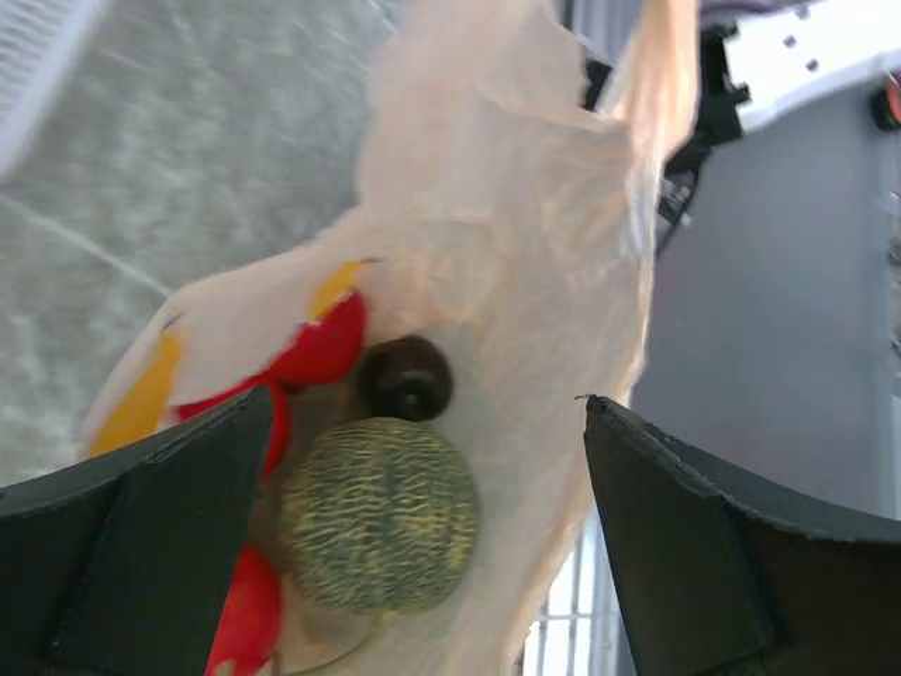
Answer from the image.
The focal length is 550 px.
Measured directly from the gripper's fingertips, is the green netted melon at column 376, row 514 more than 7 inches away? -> No
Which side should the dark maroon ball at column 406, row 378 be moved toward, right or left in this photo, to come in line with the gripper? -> Right
